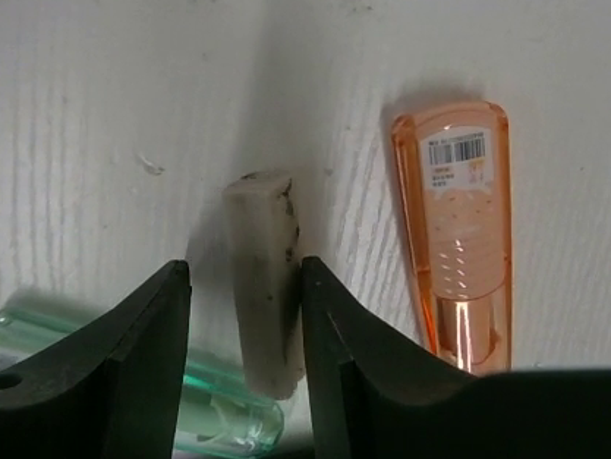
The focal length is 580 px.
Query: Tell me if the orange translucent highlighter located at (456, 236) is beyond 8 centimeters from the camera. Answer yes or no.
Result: yes
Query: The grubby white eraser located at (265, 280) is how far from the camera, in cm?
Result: 13.5 centimeters
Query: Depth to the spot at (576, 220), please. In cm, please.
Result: 15.8 centimeters
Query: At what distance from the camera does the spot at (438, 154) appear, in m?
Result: 0.136 meters
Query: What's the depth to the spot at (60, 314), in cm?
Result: 15.4 centimeters
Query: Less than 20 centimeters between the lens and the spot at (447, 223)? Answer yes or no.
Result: yes
